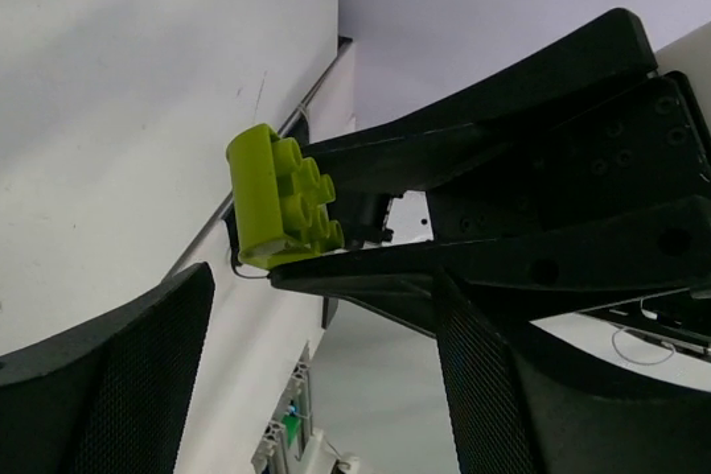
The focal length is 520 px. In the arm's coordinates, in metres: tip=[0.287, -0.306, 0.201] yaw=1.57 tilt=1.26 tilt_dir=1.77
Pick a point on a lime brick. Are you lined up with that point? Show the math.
Lime brick: pixel (282, 194)
Going straight down, the gripper lands at: (299, 265)
Error right in the image ≈ 0.009 m (measured in the arm's xy plane; from this camera angle, the point appears left of the landing spot)
Error up in the image ≈ 0.018 m
Image right, in the arm's axes = (cos(yaw), sin(yaw)) = (cos(1.57), sin(1.57)) = (0.001, 1.000)
Image up, in the arm's axes = (-sin(yaw), cos(yaw)) = (-1.000, 0.001)
Move = error right × image right + error up × image up = 0.009 × (0.001, 1.000) + 0.018 × (-1.000, 0.001) = (-0.018, 0.009) m
Goal = tip + move = (0.287, -0.306) + (-0.018, 0.009) = (0.269, -0.297) m
Length of the move = √((-0.018)² + 0.009²) = 0.02012 m
Lined up (within 0.02 m)? 0.02012 ≥ 0.02, so no
